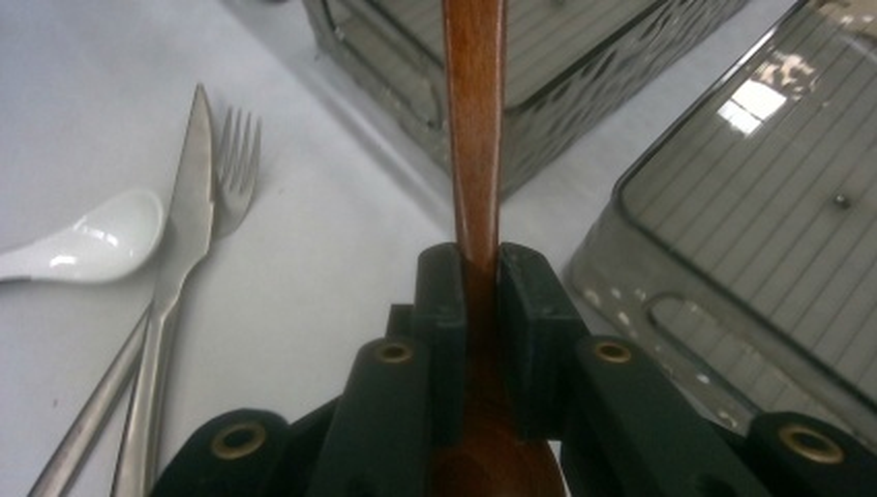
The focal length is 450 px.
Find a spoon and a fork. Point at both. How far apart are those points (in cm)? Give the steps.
Spoon: at (102, 247), depth ≈ 20.7 cm
Fork: at (236, 168), depth ≈ 23.2 cm
Offset in the image plane ≈ 6.6 cm
Depth offset = 23.2 - 20.7 = 2.5 cm
Straight-line distance = sqrt(offset in the image plane^2 + depth offset^2) = sqrt(6.6^2 + 2.5^2) = 7.1 cm
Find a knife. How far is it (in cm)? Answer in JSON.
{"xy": [187, 232], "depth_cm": 21.3}
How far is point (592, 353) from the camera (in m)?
0.068
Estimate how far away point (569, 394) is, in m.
0.072
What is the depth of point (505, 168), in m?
0.191
